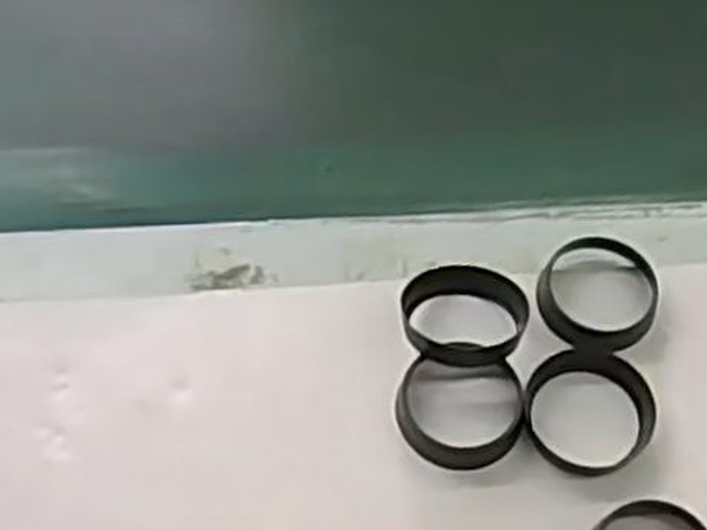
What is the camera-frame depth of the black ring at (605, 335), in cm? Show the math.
Edges: (536, 294), (659, 294)
Actual size across the line of sight ~ 4.4 cm
Apparent size = 659 - 536 = 123 px
Focal length ~ 1100 px
Depth = focal length * actual size / apparent size = 1100 * 4.4 / 123 = 39.3 cm
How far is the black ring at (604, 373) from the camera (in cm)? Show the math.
Edges: (522, 413), (657, 413)
Actual size across the line of sight ~ 4.5 cm
Apparent size = 657 - 522 = 135 px
Depth = focal length * actual size / apparent size = 1100 * 4.5 / 135 = 36.7 cm
